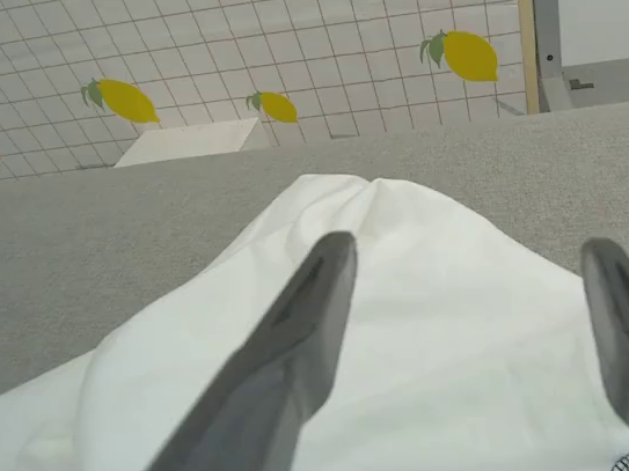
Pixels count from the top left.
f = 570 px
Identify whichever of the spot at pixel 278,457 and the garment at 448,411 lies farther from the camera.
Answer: the garment at 448,411
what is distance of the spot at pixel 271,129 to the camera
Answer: 1.020m
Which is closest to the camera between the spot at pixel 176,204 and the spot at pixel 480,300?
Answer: the spot at pixel 480,300
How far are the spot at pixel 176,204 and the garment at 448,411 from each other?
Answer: 0.258m
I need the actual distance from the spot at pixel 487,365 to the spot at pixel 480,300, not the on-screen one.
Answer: 0.035m
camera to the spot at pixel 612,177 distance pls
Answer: 0.308m
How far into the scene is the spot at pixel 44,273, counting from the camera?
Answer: 0.393m
